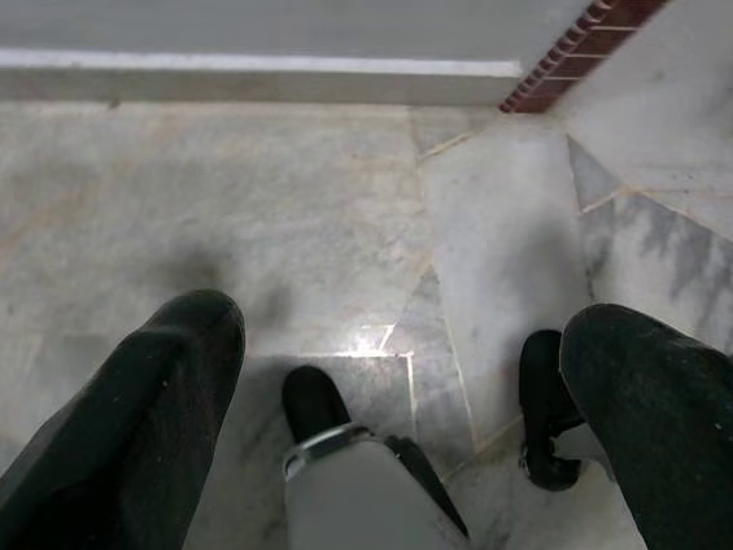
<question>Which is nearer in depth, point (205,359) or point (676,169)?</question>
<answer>Point (205,359) sits closer.</answer>
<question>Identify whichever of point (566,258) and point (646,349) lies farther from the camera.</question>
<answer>It's point (566,258).</answer>
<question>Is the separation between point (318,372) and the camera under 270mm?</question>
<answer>nope</answer>
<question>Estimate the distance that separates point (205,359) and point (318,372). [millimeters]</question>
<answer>~561mm</answer>
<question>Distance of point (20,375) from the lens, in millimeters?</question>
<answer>That's 620mm.</answer>
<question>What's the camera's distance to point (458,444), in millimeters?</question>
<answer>Maybe 652mm.</answer>
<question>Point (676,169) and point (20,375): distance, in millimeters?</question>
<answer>~884mm</answer>
